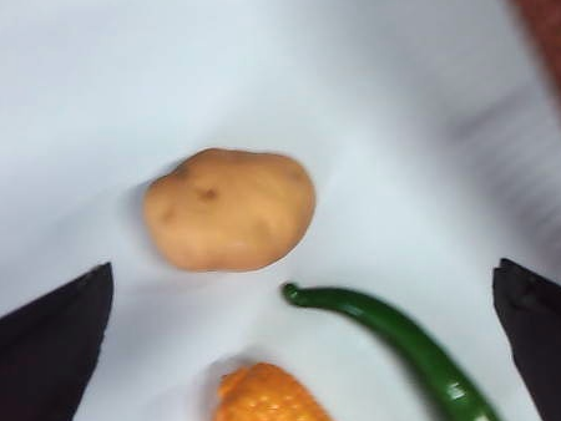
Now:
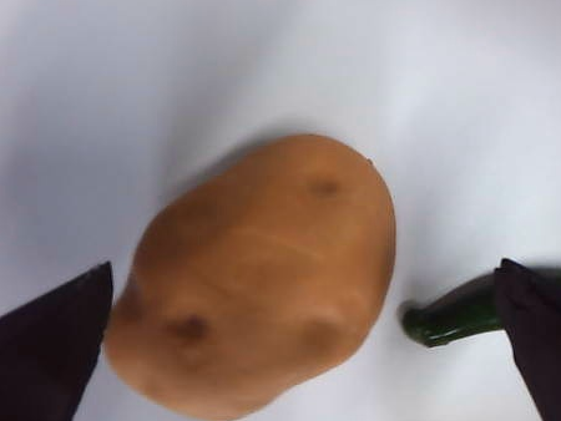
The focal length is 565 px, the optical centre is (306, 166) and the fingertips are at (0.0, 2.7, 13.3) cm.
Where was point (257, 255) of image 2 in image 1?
[255, 177]
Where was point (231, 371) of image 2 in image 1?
[216, 223]
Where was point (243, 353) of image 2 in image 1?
[227, 217]
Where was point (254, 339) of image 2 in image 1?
[235, 213]
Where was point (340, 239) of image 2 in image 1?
[293, 195]
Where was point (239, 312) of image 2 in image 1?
[236, 197]
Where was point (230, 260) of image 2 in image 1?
[242, 173]
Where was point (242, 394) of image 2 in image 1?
[214, 238]
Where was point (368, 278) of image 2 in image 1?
[295, 222]
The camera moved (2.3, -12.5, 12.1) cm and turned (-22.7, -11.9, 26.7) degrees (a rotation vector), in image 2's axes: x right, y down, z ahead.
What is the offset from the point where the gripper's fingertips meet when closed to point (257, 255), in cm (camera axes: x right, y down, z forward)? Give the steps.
Match in image 1: (255, 177)
Lens distortion: small
With the camera's turn undone = (255, 177) rotated by (22.7, 11.9, -26.7) degrees = (327, -54)
Parallax in y = -54 - 255 = -309 px
Pixels from centre = -54 - 166 = -220 px
Depth = (focal length · move down - pixels from centre · move ahead) / parallax = (565 · (-12.5) - (-220) · 12.1) / (-309) = (-7062.5 - (-2662)) / (-309) = -4400.5 / (-309) = 14.2 cm
Right of the camera = (x - centre x) · depth / focal length = (257 - 306) · 14.2 / 565 = -1.2 cm
Down from the camera = (y - centre y) · depth / focal length = (255 - 166) · 14.2 / 565 = 2.2 cm
Offset = (right, down, depth) - fingertips = (-1.2, 2.2, 14.2) - (0.0, 2.7, 13.3) = (-1.2, -0.5, 0.9) cm
Between the fingers? maybe
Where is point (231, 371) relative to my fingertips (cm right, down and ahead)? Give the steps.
Match in image 1: (216, 223)
Lens distortion: small
With the camera's turn undone = (216, 223) rotated by (22.7, 11.9, -26.7) degrees = (313, 10)
Parallax in y = 10 - 371 = -361 px
Pixels from centre = 10 - 166 = -156 px
Depth = (focal length · move down - pixels from centre · move ahead) / parallax = (565 · (-12.5) - (-156) · 12.1) / (-361) = (-7062.5 - (-1887.6)) / (-361) = -5174.9 / (-361) = 14.3 cm
Right of the camera = (x - centre x) · depth / focal length = (231 - 306) · 14.3 / 565 = -1.9 cm
Down from the camera = (y - centre y) · depth / focal length = (371 - 166) · 14.3 / 565 = 5.2 cm
Offset = (right, down, depth) - fingertips = (-1.9, 5.2, 14.3) - (0.0, 2.7, 13.3) = (-1.9, 2.5, 1.0) cm
Between the fingers? no
